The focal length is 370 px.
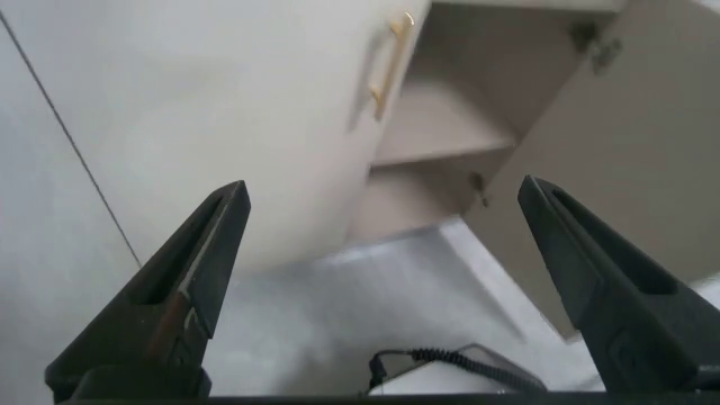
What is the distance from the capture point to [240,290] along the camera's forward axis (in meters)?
0.89

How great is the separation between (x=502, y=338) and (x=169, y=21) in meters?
1.00

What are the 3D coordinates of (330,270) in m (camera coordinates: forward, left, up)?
(0.979, 0.079, -0.169)

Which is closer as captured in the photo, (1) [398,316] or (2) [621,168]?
(2) [621,168]

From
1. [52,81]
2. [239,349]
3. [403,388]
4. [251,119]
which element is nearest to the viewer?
[52,81]

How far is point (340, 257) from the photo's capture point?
3.302 ft

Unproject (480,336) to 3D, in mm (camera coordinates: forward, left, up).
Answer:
(965, -321, -344)

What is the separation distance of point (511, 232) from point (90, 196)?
32.51 inches

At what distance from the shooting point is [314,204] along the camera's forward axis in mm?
670

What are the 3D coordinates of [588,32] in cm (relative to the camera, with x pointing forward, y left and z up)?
(61.9, -39.4, 30.1)

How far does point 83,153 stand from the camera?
16.03 inches

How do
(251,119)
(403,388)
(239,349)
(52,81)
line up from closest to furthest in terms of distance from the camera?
(52,81), (251,119), (403,388), (239,349)

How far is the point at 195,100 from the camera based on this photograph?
405 millimetres

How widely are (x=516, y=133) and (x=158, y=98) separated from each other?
2.270 ft

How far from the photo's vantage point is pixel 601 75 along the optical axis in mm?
613

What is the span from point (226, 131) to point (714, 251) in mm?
749

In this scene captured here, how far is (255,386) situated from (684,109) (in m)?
0.92

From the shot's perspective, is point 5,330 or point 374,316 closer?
point 5,330

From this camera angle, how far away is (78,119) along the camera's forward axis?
37.3 cm

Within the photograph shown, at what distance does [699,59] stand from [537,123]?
263 mm

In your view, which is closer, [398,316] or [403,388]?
[403,388]

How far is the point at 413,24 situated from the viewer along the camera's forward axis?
15.94 inches

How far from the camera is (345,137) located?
55.2 centimetres
